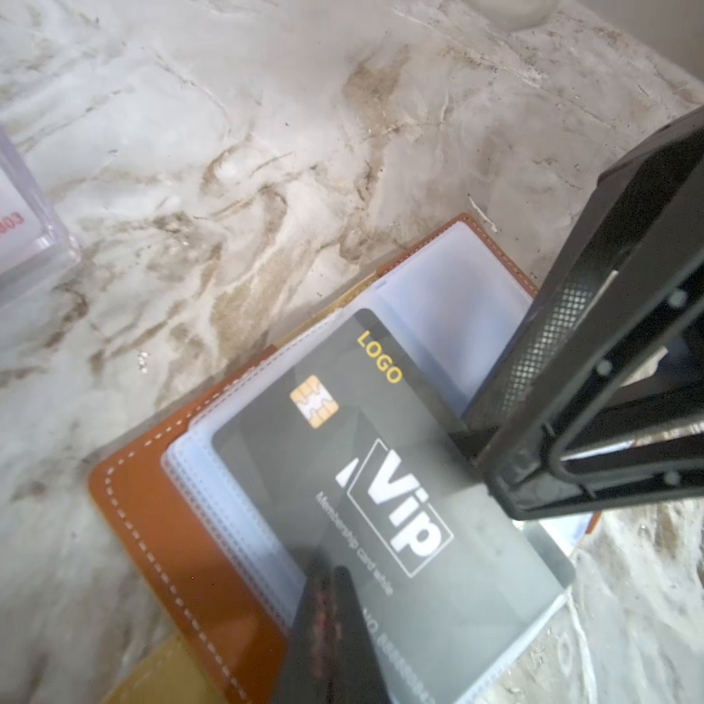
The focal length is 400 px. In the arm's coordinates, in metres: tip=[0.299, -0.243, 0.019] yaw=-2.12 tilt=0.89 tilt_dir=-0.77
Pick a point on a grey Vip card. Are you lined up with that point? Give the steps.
Grey Vip card: at (352, 473)
Going straight down, the gripper lands at: (313, 595)
Offset right in the picture ≈ 0.007 m
Offset up in the picture ≈ 0.028 m
Picture right, in the arm's axes = (cos(yaw), sin(yaw)) = (cos(-2.12), sin(-2.12)) = (-0.522, -0.853)
Picture up, in the arm's axes = (-sin(yaw), cos(yaw)) = (0.853, -0.522)
Move = offset right × picture right + offset up × picture up = 0.007 × (-0.522, -0.853) + 0.028 × (0.853, -0.522) = (0.020, -0.021) m
New position = tip + move = (0.299, -0.243) + (0.020, -0.021) = (0.319, -0.264) m
Length of the move = √(0.020² + (-0.021)²) = 0.029 m
Lined up (within 0.02 m)? 0.029 ≥ 0.02, so no
